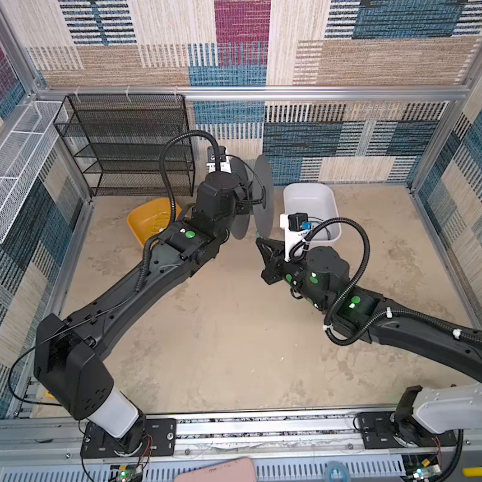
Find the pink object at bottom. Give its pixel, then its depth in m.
(238, 469), 0.688 m
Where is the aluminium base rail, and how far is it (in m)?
(279, 447), 0.732 m
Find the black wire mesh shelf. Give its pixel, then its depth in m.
(121, 145), 1.124 m
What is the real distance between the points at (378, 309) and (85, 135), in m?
0.950
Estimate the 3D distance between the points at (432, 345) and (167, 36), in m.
0.876
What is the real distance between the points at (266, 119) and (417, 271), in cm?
64.8
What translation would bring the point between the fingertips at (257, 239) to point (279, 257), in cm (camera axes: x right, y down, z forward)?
3.7, 2.9, -9.7
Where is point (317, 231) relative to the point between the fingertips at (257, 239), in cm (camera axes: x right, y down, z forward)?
10.8, -2.1, -11.0
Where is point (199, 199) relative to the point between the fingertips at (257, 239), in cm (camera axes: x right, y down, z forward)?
-10.4, -7.6, -18.7
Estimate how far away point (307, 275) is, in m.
0.588
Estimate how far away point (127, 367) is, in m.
0.840
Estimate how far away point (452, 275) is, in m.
1.059
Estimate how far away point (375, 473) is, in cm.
70.4
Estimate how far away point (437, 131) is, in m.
1.101
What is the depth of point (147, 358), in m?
0.856
